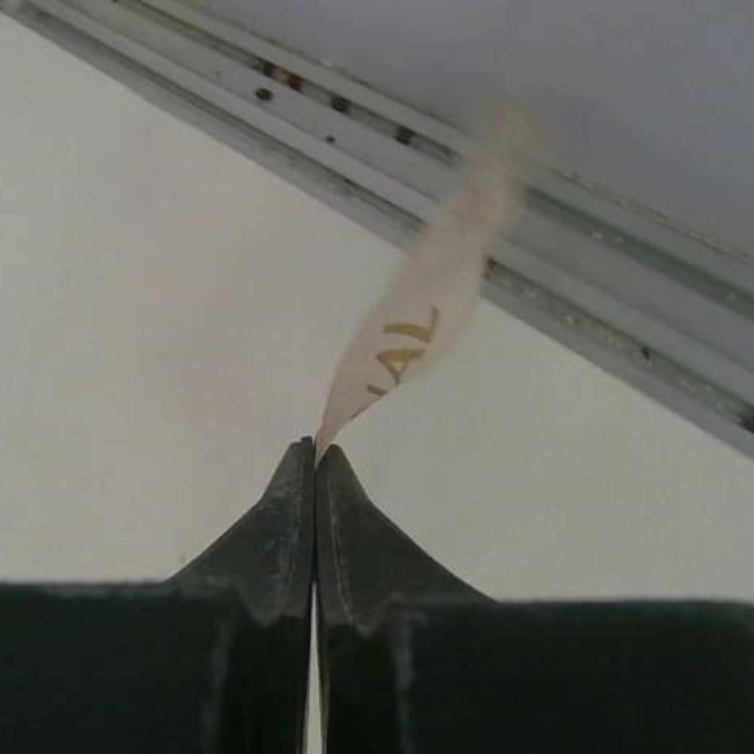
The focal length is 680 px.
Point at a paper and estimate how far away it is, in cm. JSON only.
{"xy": [417, 321], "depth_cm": 26.5}
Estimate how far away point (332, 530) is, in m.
0.094
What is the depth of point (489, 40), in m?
0.272
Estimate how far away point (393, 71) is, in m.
0.303
